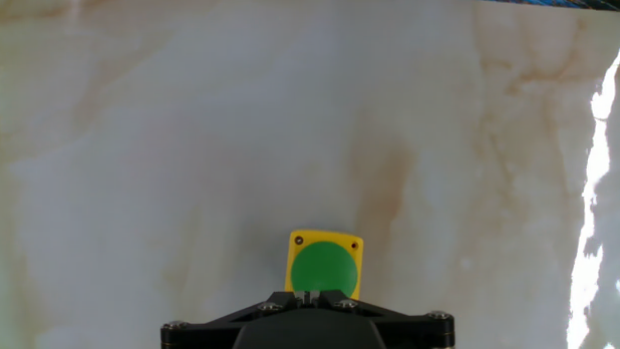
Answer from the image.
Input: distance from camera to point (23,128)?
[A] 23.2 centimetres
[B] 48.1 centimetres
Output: [B]
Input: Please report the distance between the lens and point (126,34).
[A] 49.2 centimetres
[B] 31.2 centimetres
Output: [A]
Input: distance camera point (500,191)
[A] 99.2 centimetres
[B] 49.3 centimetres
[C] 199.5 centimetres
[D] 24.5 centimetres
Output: [B]
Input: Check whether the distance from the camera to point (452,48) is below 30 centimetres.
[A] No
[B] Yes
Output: [A]
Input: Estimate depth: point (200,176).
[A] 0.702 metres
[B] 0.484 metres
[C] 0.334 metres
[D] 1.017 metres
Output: [B]
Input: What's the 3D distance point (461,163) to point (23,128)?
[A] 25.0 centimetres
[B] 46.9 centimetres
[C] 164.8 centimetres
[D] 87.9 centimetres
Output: [B]
